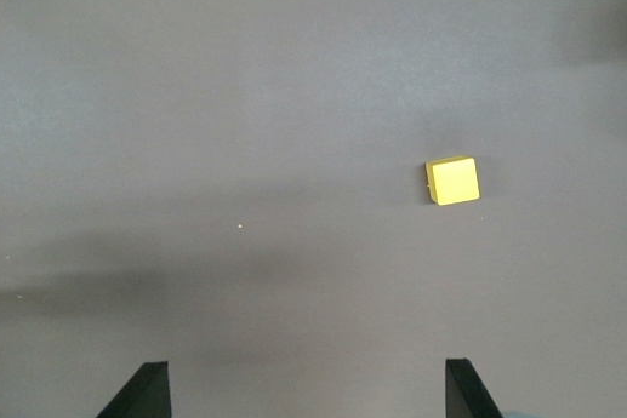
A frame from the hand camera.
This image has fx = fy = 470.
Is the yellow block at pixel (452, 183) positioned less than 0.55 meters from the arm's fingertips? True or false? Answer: true
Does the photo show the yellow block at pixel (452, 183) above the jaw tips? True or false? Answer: true
